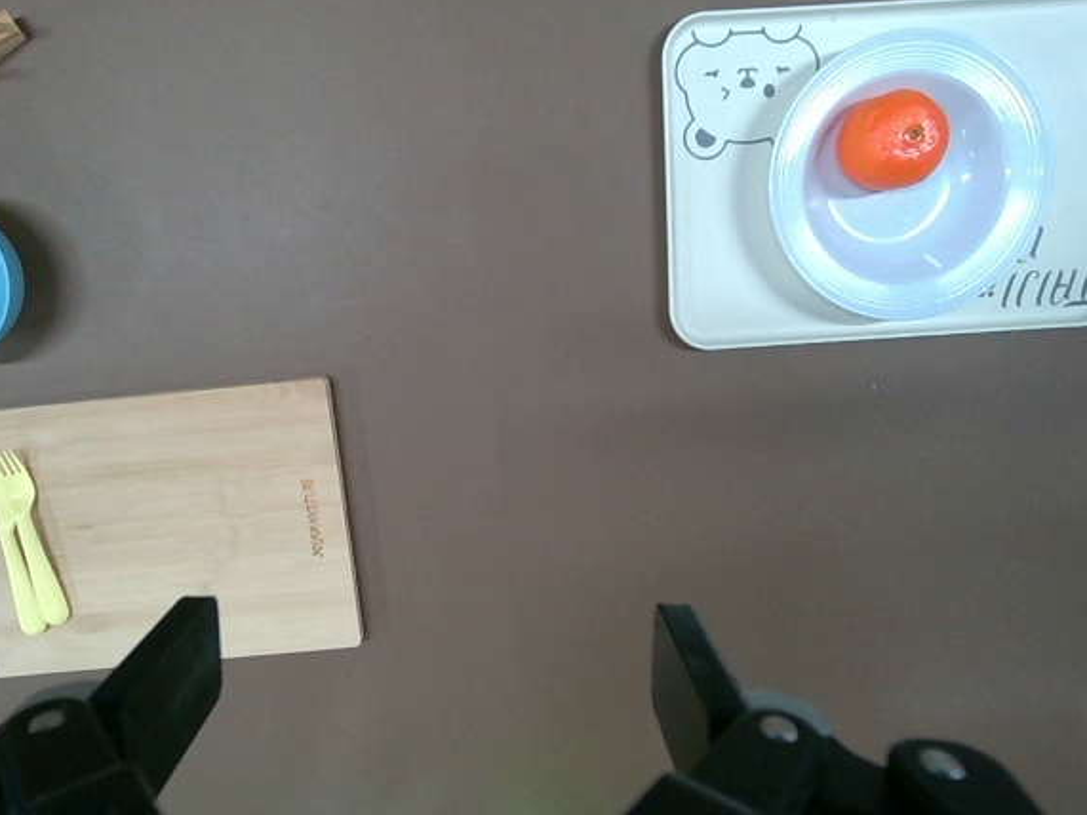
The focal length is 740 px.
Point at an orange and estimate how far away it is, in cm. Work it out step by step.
Pixel: (893, 134)
Edges: (879, 97), (908, 186)
Size in pixels = √((908 - 879)² + (186 - 97)²) = 94 px
Actual size ≈ 6.8 cm
Depth = focal length · actual size / size in pixels = 740 · 6.8 / 94 = 53.5 cm
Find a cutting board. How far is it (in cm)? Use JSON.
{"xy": [200, 492], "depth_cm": 62.3}
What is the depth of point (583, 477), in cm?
63.6
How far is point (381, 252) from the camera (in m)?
0.608
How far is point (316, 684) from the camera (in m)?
0.662
